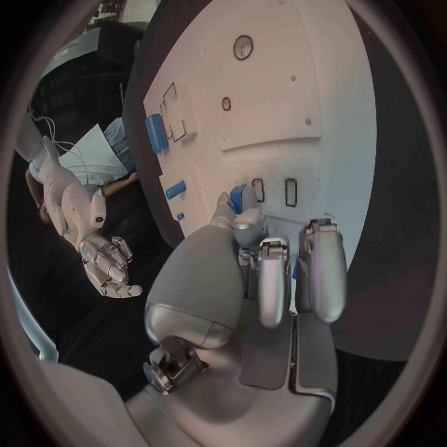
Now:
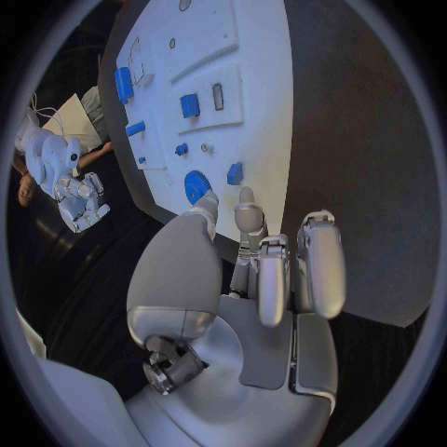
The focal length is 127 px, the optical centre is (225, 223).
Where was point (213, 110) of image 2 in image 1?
[283, 204]
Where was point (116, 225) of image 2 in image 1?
[142, 253]
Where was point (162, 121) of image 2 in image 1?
[208, 187]
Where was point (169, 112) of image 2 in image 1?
[218, 181]
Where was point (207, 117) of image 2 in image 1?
[273, 207]
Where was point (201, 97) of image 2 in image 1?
[268, 184]
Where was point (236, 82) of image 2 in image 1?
[314, 182]
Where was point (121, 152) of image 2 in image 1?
[151, 192]
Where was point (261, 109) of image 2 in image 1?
[334, 214]
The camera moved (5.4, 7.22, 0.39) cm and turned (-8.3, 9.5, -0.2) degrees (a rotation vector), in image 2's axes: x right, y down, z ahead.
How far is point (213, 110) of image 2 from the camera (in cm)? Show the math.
In image 1: (283, 204)
Lens distortion: too large to triangulate
Estimated depth ≈ 12.7 cm
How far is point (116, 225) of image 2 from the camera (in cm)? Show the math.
In image 1: (142, 253)
Lens distortion: too large to triangulate
Estimated depth ≈ 98.1 cm
